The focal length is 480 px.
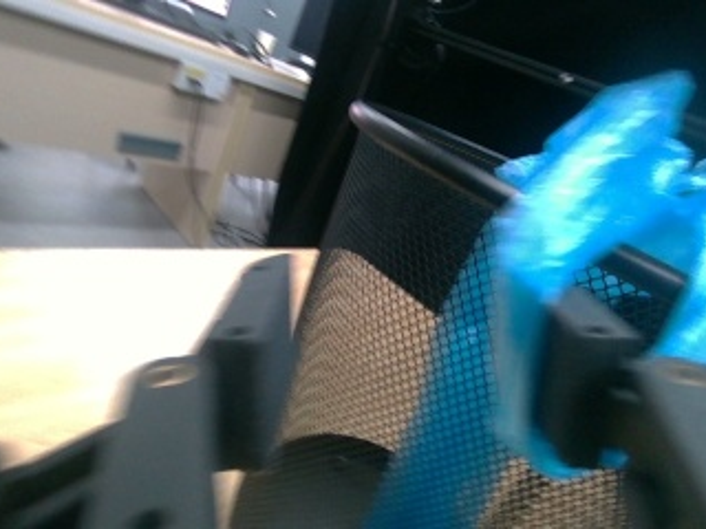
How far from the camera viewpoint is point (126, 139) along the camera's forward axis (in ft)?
4.785

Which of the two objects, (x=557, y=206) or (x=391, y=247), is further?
(x=391, y=247)

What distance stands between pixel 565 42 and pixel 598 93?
17.6 cm

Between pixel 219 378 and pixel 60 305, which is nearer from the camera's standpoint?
pixel 219 378

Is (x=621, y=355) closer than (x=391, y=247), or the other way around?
(x=621, y=355)

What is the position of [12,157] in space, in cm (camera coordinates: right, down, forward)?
(-135.0, -42.4, 186.7)

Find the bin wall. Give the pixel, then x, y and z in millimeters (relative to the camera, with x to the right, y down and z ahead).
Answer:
(376, 221), at (9, -16, 180)

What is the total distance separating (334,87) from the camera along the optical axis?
4.940 feet

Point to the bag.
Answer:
[629,188]

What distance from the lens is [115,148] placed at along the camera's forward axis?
145.3 centimetres

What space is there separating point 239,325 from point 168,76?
5.107 feet

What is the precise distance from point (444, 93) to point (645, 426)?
1.543 m

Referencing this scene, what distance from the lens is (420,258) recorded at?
16.6 cm

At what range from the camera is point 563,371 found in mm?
76

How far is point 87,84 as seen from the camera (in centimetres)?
130.8

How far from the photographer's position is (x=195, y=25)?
1.678m

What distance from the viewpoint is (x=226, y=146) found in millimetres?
1663

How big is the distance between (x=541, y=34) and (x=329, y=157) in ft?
2.299

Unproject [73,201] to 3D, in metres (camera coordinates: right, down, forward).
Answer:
(-1.041, -0.235, 1.765)
